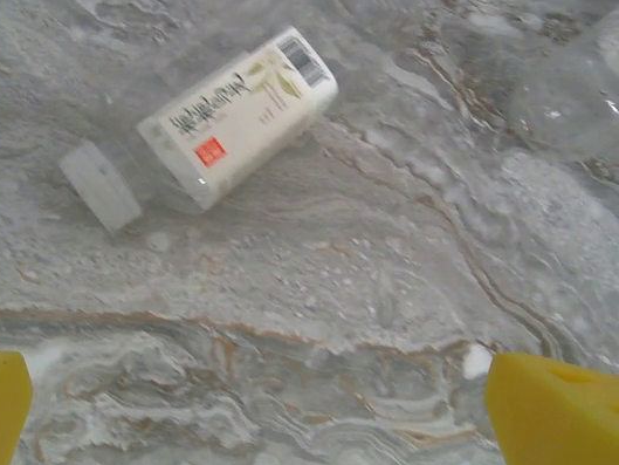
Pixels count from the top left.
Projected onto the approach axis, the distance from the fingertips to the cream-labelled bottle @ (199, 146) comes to 11.9 centimeters.
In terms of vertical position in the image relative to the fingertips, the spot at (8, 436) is further down.
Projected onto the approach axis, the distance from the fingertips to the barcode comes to 15.5 centimeters.
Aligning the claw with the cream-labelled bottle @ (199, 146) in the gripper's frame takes 2.4 centimeters left and 1.0 centimeters up.
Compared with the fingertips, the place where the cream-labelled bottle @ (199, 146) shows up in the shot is higher.
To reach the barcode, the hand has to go right.
